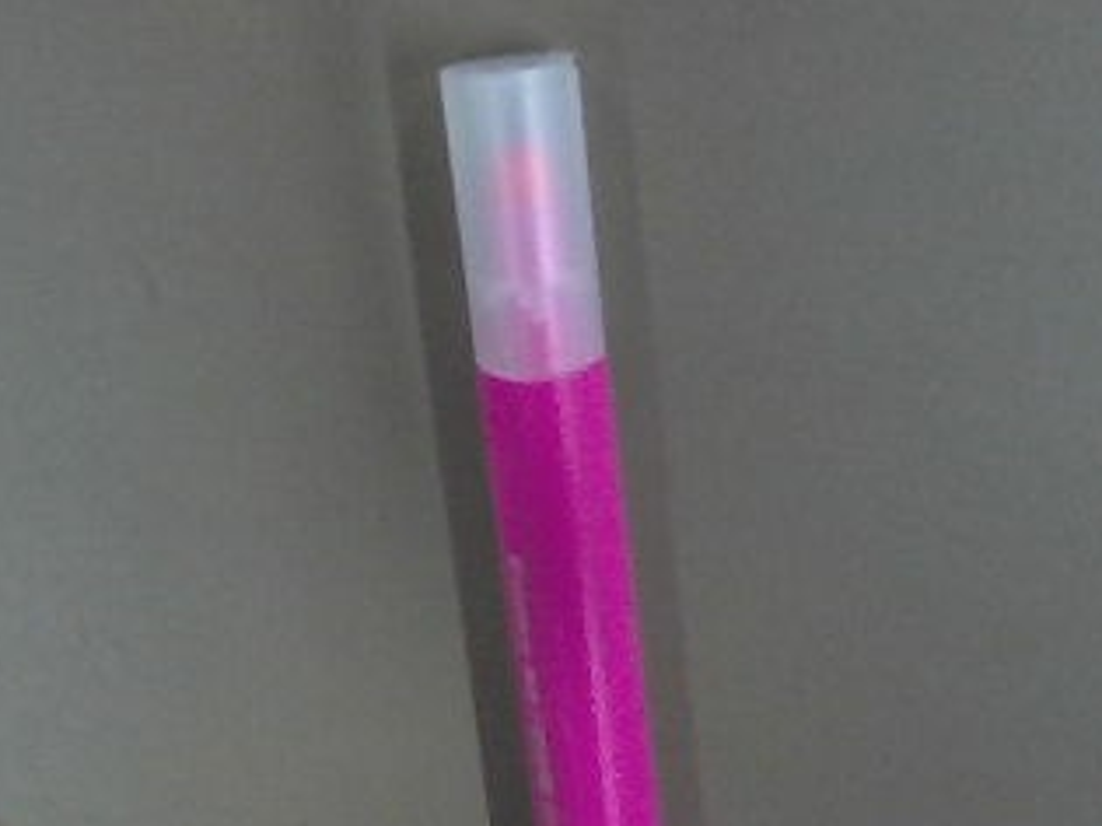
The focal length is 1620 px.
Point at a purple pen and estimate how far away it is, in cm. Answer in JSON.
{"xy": [512, 110], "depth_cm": 17.9}
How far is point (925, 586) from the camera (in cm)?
20.6
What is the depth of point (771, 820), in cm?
21.6
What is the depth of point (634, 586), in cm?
20.5
